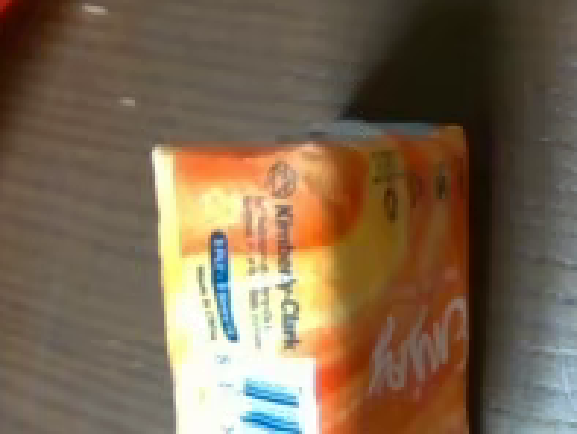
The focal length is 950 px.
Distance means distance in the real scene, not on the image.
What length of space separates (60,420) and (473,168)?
0.353ft

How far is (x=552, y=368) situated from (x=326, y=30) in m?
0.069

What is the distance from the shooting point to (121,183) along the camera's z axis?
0.192 meters

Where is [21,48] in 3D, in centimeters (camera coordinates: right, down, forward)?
(-5.0, -3.2, 19.9)

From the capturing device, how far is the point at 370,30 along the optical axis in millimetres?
163

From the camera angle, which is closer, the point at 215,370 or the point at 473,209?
the point at 215,370

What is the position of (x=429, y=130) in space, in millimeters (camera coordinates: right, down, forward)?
(22, -13, 146)

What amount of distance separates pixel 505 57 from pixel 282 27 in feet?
0.133

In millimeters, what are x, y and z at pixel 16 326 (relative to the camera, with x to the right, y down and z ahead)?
(-56, 24, 211)

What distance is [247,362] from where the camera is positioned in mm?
122

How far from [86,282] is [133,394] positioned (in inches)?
0.96

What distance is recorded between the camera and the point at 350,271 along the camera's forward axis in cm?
11.9

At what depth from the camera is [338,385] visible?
0.119 metres

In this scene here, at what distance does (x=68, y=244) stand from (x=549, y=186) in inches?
3.91

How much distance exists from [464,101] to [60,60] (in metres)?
0.082

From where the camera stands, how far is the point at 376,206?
0.124 metres

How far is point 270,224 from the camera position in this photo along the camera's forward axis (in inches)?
4.59

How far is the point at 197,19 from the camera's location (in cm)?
17.9

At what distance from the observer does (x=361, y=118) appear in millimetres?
166
